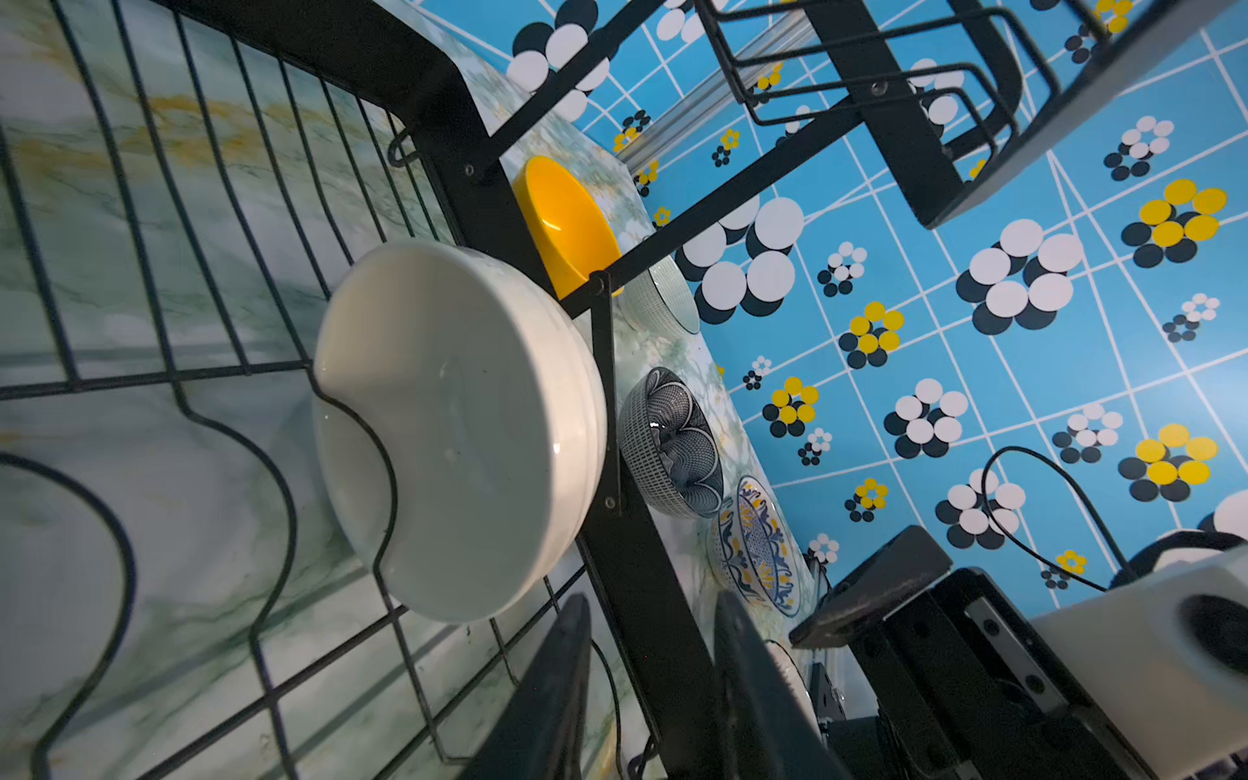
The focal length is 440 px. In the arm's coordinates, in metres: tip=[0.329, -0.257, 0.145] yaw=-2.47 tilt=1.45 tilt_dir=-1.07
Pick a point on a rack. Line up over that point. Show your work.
Rack: at (344, 41)
Going straight down, the gripper lands at: (331, 727)
Error right in the image ~ -0.157 m (measured parallel to the ground, though from here the point appears right of the landing spot)
Error up in the image ~ 0.228 m
Image right, in the arm's axes = (cos(yaw), sin(yaw)) = (cos(-2.47), sin(-2.47)) = (-0.783, -0.622)
Image up, in the arm's axes = (-sin(yaw), cos(yaw)) = (0.622, -0.783)
Move = error right * image right + error up * image up = -0.157 * (-0.783, -0.622) + 0.228 * (0.622, -0.783) = (0.265, -0.081) m
Goal = tip + move = (0.329, -0.257) + (0.265, -0.081) = (0.594, -0.338) m
Length of the move = sqrt(0.265**2 + (-0.081)**2) = 0.277 m
Lined up before moving (within 0.02 m)? 0.277 >= 0.02, so no
